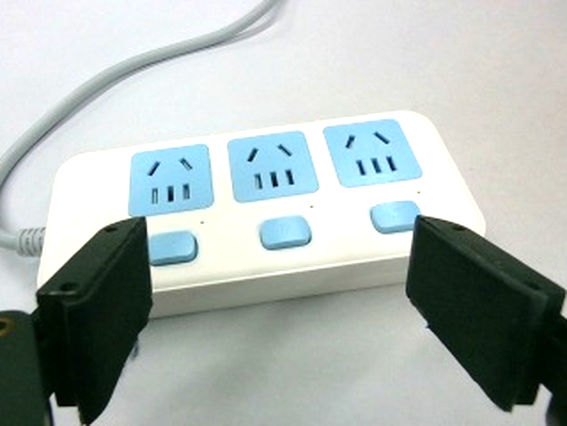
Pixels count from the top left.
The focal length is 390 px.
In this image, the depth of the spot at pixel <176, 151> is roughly 16.5 centimeters.
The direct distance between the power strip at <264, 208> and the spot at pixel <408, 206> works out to 5.5 centimeters.
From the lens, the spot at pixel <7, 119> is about 21.6 centimeters away.
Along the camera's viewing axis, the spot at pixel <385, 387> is 14.5 centimeters out.
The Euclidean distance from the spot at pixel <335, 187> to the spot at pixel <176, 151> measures 7.0 centimeters.
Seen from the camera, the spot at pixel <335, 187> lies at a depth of 15.6 centimeters.
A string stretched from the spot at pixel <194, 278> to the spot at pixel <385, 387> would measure 8.1 centimeters.
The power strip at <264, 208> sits 14.9 centimeters from the camera.
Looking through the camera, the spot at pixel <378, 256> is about 14.1 centimeters away.
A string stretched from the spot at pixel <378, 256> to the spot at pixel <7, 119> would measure 22.5 centimeters.
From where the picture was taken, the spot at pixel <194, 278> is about 13.4 centimeters away.
